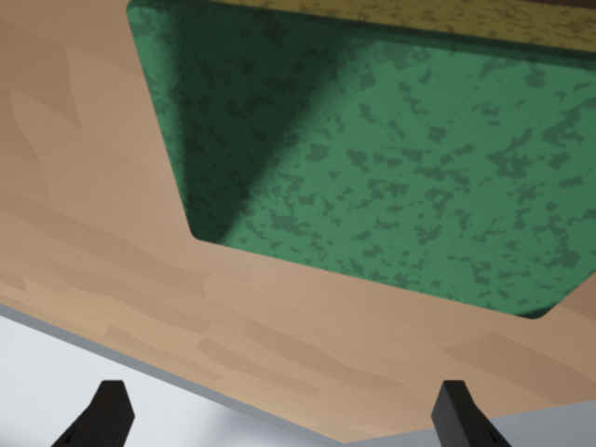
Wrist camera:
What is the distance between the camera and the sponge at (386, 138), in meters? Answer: 0.072
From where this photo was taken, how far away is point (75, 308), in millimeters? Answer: 296
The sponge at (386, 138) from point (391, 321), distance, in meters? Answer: 0.132
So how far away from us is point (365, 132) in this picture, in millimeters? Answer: 73
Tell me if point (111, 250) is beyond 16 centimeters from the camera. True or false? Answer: True
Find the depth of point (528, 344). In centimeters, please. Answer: 16.4
